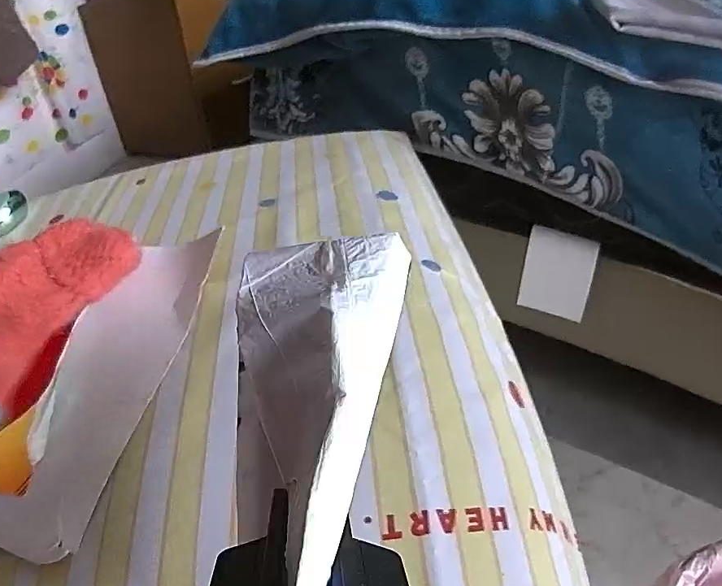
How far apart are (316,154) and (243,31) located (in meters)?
0.189

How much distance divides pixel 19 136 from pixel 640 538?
1.694 metres

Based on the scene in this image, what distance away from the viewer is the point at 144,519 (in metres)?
0.159

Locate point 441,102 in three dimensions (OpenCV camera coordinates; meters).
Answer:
(0.082, -0.193, 0.476)

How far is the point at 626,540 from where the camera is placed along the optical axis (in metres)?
0.515

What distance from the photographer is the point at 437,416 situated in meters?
0.193

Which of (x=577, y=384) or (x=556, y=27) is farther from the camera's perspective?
(x=577, y=384)

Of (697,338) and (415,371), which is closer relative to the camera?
(415,371)

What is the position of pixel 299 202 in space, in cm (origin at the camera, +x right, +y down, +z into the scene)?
(-4.0, -6.1, 33.0)

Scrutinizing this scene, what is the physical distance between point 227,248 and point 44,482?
0.171 metres

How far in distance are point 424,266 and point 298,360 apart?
0.182 m

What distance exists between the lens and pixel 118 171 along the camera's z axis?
1.459 metres

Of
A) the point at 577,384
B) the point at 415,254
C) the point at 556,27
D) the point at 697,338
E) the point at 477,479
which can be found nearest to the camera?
the point at 477,479

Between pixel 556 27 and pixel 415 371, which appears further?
pixel 556 27

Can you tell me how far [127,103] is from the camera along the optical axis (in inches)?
55.12

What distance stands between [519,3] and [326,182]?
0.229 m

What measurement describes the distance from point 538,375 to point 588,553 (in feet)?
0.941

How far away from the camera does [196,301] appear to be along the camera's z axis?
0.255 m

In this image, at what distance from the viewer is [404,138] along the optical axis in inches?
18.30

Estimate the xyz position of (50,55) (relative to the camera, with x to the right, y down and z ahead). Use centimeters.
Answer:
(-88.6, -77.0, 118.3)

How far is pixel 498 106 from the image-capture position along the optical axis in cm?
44.4

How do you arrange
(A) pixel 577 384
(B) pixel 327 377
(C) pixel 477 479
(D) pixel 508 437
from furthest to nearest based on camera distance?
(A) pixel 577 384
(D) pixel 508 437
(C) pixel 477 479
(B) pixel 327 377

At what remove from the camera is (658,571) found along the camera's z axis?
18.77 inches
